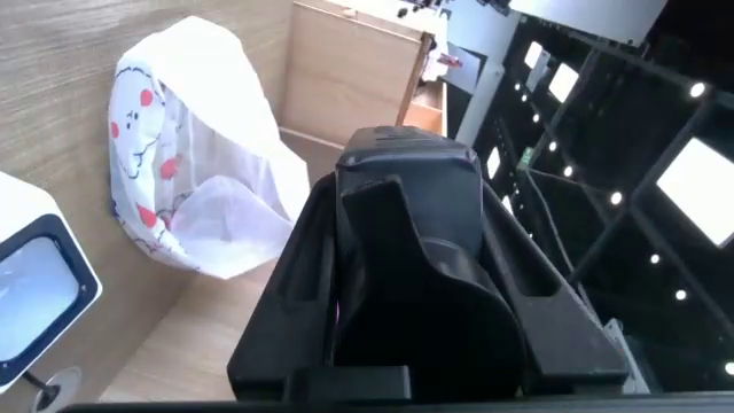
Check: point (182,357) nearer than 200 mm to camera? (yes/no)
No
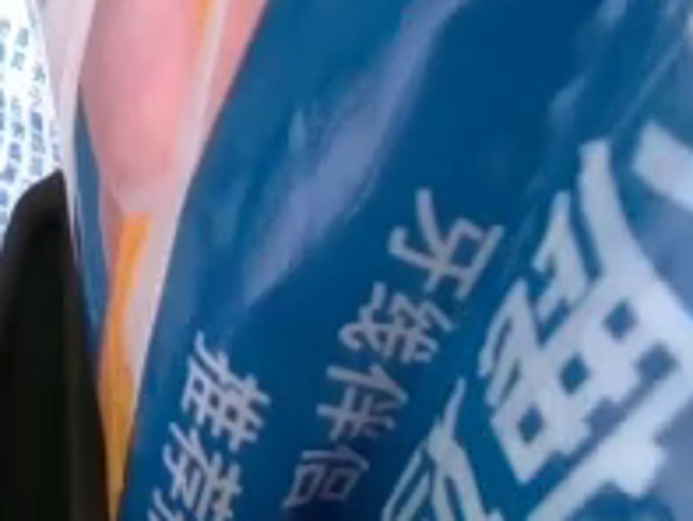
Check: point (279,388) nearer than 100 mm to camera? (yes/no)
Yes
